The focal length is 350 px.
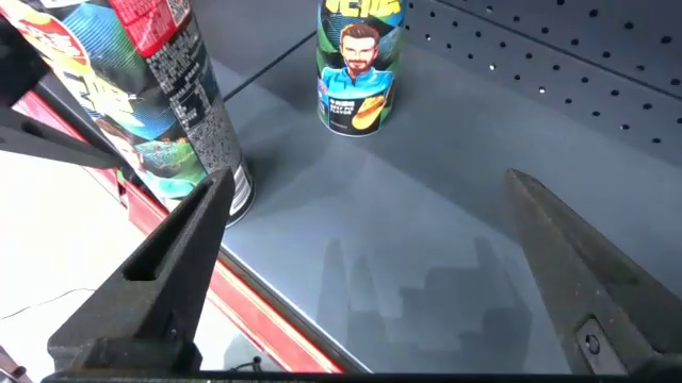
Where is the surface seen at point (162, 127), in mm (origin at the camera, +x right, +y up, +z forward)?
(-82, 31, 163)

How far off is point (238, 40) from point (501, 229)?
32.2 centimetres

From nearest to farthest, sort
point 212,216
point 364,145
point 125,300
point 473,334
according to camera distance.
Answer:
point 125,300
point 212,216
point 473,334
point 364,145

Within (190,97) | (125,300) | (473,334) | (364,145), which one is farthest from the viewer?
(364,145)

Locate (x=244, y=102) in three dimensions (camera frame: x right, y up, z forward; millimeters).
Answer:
(-89, 86, 329)

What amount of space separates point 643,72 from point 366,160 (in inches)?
8.79

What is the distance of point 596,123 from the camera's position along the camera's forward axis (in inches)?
12.43

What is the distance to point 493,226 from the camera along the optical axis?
26.4 cm

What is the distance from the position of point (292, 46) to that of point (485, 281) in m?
0.297

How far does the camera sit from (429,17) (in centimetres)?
34.6

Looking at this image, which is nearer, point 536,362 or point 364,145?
point 536,362

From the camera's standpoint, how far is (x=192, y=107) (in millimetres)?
167

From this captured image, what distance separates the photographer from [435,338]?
0.721ft

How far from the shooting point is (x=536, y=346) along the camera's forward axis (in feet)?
0.718

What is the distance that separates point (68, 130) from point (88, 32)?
252 mm

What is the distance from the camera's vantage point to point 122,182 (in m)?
0.287

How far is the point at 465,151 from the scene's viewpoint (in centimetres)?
30.0

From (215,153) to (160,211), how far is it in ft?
0.341

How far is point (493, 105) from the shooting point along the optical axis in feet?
1.082

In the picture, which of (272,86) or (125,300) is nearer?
(125,300)

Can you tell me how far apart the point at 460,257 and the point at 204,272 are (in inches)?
7.79

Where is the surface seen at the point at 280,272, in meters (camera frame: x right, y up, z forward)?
(-0.040, -0.054, 0.241)

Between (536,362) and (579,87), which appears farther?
(579,87)
